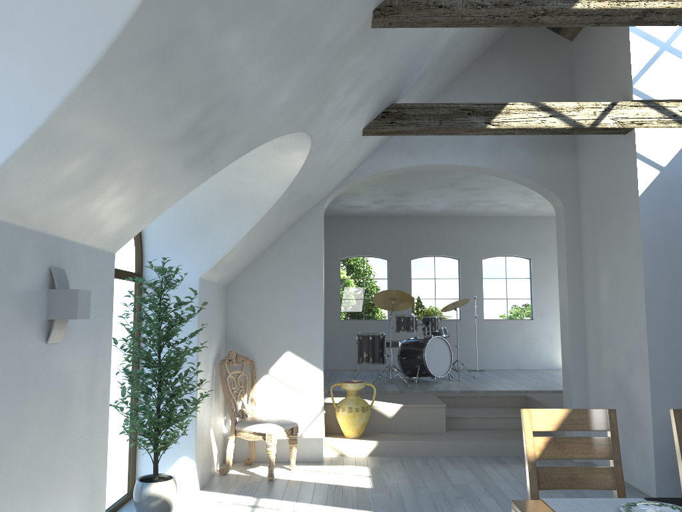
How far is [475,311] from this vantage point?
11.1 meters

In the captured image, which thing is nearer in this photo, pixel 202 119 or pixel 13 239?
pixel 13 239

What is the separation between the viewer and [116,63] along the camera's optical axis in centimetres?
193

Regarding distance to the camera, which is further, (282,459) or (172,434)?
(282,459)

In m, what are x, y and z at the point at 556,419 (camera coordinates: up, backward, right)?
(-0.82, -2.96, 1.08)

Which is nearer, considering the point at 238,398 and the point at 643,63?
the point at 643,63

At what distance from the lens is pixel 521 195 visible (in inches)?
376

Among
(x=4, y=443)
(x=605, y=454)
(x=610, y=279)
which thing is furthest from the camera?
(x=610, y=279)

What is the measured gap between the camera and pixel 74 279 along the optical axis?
274 cm

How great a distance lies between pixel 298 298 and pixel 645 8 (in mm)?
4116

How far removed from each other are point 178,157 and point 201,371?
231cm

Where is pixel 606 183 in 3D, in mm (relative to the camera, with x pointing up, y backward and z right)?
(700, -5669, 2547)

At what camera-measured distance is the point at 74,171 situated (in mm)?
2268

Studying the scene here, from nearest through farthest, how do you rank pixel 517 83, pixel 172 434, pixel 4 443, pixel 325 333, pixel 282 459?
1. pixel 4 443
2. pixel 172 434
3. pixel 282 459
4. pixel 517 83
5. pixel 325 333

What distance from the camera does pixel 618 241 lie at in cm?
542

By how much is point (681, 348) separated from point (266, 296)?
152 inches

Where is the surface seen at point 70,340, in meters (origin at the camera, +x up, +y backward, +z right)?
(-0.39, -2.70, -1.24)

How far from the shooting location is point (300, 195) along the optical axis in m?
5.42

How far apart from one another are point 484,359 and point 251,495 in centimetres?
723

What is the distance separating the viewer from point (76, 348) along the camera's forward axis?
9.08 feet

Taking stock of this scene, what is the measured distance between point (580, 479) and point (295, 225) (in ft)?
13.4

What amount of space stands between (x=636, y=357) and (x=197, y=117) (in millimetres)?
4286

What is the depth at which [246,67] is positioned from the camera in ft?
8.60
